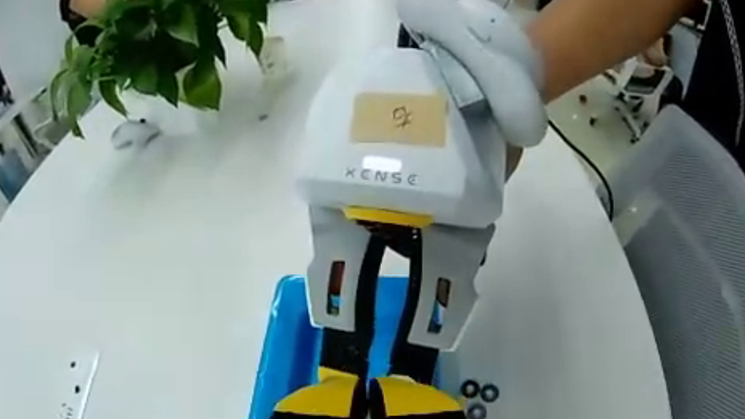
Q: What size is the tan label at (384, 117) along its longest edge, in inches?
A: Approximately 1.0 in
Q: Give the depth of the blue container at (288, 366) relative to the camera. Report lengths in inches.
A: Approximately 9.6 in
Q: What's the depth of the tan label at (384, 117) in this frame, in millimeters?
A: Approximately 88 mm
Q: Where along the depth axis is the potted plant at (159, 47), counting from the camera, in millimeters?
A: Approximately 347 mm
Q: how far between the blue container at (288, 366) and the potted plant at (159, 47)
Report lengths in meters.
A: Approximately 0.421 m
